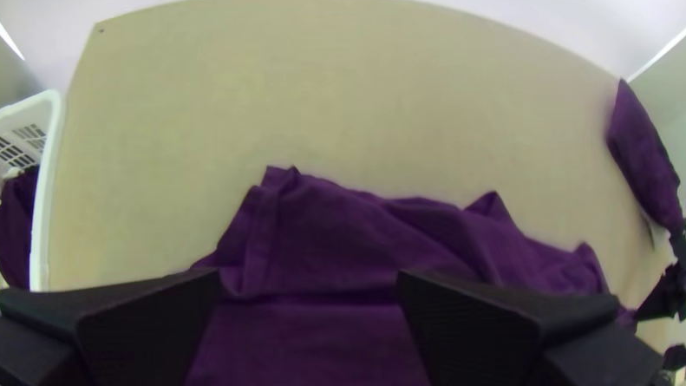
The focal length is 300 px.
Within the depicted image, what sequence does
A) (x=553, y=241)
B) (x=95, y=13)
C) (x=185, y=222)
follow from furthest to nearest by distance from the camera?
(x=95, y=13), (x=553, y=241), (x=185, y=222)

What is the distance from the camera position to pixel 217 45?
0.973 feet

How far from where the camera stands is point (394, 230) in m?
0.249

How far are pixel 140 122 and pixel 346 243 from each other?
245 millimetres

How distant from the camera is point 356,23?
338 mm

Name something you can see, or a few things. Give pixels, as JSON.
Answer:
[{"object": "white slotted basket", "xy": [40, 223]}]

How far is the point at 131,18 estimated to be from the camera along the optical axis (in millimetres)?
292

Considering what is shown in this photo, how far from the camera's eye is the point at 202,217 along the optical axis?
245mm

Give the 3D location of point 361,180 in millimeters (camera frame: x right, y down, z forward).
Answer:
(17, -11, 281)

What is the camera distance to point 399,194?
28.4 centimetres

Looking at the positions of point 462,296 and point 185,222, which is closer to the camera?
point 462,296

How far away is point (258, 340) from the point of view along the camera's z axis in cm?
21.6

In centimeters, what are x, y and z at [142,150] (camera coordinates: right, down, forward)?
(-20.0, -4.5, 25.0)

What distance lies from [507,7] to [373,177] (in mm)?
533

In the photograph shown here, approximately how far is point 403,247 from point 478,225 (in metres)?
0.074

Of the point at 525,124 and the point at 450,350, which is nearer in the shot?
the point at 450,350

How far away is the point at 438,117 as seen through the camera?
318mm

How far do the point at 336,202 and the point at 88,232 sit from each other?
25.1 cm
